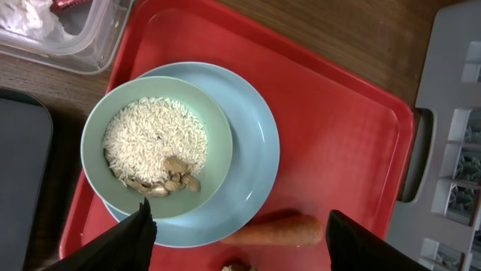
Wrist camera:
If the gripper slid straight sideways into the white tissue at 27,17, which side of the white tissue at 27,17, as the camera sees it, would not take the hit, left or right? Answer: left
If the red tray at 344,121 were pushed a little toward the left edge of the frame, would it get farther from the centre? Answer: no
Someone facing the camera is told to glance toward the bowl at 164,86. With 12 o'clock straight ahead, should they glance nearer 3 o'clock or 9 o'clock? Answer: 3 o'clock
